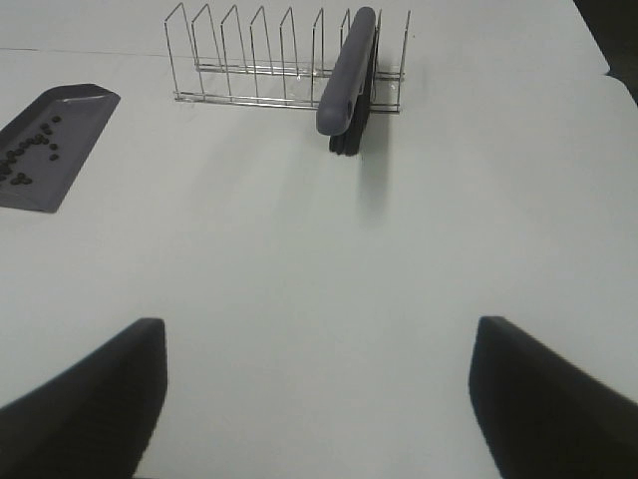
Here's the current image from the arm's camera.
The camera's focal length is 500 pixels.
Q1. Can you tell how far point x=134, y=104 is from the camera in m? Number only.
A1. 0.657

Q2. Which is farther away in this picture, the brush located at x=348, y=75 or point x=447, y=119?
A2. point x=447, y=119

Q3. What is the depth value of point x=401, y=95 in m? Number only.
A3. 0.663

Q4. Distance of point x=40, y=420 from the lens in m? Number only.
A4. 0.074

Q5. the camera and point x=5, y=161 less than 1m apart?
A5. Yes

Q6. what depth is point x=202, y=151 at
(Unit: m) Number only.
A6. 0.589

